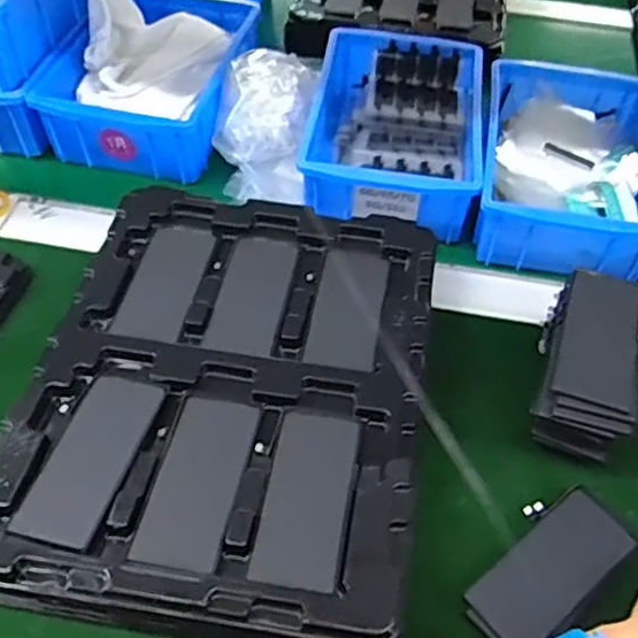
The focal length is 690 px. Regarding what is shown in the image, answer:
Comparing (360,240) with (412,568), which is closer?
(412,568)

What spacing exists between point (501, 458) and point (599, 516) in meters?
0.07

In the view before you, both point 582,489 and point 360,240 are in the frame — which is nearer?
point 582,489

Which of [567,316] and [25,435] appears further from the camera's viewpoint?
[567,316]

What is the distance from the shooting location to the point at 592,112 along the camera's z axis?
594 mm

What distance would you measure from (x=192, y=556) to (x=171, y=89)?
16.89 inches

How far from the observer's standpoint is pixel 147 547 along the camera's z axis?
1.110 feet

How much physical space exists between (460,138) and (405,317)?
0.22 meters

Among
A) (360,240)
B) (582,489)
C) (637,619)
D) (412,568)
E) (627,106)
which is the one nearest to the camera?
(637,619)

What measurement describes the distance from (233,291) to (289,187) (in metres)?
0.16

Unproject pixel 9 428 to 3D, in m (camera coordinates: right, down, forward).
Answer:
(-0.164, 0.059, 0.376)

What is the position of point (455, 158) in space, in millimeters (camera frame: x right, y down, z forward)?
(111, -129, 553)

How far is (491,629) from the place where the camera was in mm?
343

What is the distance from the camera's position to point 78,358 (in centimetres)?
40.7

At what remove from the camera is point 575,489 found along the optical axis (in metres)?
0.39

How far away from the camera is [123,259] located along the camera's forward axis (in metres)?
0.46

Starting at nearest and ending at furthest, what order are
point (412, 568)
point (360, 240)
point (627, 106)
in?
point (412, 568), point (360, 240), point (627, 106)

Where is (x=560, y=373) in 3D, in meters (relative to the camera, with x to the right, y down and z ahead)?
(0.140, 0.031, 0.392)

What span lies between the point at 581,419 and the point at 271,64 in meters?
0.37

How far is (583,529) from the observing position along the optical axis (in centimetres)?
37.7

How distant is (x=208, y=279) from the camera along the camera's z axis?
0.45m

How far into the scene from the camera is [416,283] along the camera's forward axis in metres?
0.45

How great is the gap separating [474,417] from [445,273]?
127 millimetres
